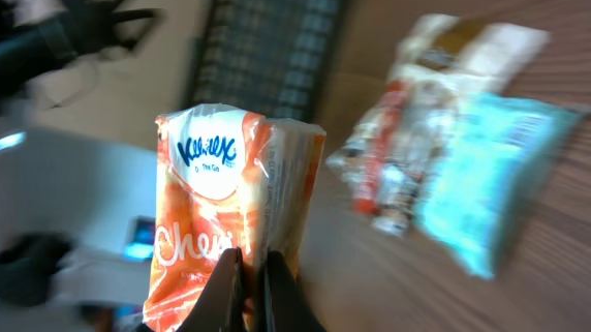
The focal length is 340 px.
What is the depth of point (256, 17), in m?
0.599
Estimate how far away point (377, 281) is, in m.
0.370
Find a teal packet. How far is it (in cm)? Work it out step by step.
Location: (489, 172)
Opposite edges: (448, 246), (529, 100)
Apparent size = √((529 - 448)² + (246 - 100)²) = 167 px
Physical size ≈ 12.7 cm
Depth = focal length × physical size / apparent size = 340 × 12.7 / 167 = 25.9 cm
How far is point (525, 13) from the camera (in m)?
0.278
